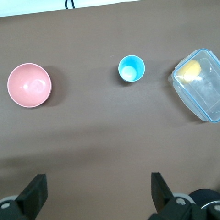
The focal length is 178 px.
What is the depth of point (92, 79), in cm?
59.1
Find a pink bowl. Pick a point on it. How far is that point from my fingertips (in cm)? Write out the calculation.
Where the fingertips would meet: pixel (99, 175), depth ≈ 16.4 cm
Pink bowl: pixel (29, 85), depth ≈ 57.5 cm
Forward = object depth - fingertip depth = 57.5 - 16.4 = 41.1 cm
Right of the fingertips ≈ -25.6 cm
Down from the fingertips ≈ -14.2 cm
Total distance = √(forward² + right² + down²) = √(41.1² + (-25.6)² + (-14.2)²) = 50.5 cm
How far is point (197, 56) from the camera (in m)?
0.528
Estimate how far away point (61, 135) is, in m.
0.594
